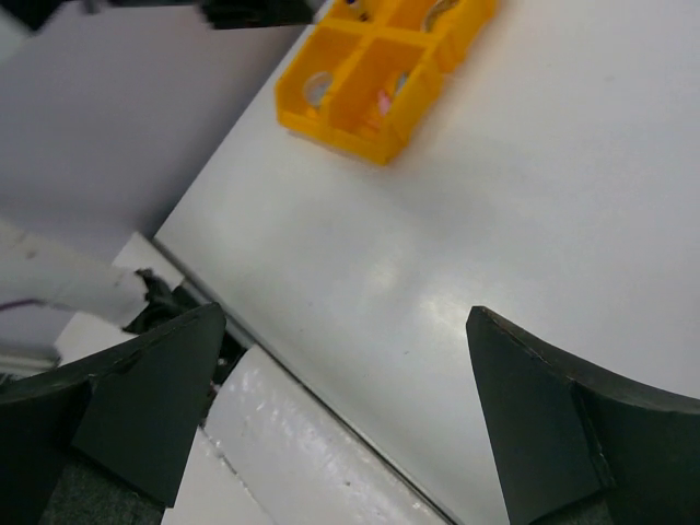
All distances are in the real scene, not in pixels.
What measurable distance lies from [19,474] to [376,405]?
1.629ft

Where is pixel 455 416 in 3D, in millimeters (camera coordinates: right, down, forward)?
(109, 179, 488)

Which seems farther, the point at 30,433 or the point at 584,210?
the point at 584,210

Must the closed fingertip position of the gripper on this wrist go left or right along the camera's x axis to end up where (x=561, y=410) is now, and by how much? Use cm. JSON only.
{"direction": "right", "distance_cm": 4.4}

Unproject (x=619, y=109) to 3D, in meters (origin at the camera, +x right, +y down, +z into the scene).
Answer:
(0.326, -0.187, 0.532)

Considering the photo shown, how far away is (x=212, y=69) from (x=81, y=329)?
553mm

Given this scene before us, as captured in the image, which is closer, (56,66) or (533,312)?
(533,312)

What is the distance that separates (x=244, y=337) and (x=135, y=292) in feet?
0.563

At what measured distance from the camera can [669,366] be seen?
42.0cm

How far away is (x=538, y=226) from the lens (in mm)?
524

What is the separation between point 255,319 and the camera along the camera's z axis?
0.656m

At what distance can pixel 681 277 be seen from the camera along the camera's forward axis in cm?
44.2

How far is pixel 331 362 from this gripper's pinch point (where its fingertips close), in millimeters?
445

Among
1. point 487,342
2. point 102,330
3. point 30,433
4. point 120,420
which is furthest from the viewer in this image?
point 102,330

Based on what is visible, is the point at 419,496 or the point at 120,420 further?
the point at 419,496

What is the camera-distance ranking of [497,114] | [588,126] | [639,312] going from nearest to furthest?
[639,312] → [588,126] → [497,114]

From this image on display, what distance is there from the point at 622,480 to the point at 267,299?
62.3cm

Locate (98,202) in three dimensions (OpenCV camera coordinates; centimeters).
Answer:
(-46.8, -10.1, 76.4)

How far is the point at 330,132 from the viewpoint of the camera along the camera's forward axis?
666 millimetres

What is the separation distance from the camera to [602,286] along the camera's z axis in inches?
18.54

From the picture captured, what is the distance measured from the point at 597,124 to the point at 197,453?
0.706 metres

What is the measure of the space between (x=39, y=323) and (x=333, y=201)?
0.600m

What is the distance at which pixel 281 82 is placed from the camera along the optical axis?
0.706 meters

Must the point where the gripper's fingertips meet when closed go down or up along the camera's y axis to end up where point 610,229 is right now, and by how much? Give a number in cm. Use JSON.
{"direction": "up", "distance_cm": 5.4}

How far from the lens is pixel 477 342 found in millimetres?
138

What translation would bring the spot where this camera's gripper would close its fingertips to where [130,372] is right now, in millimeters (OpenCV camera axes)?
(-43, 5, -58)

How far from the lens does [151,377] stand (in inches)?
3.96
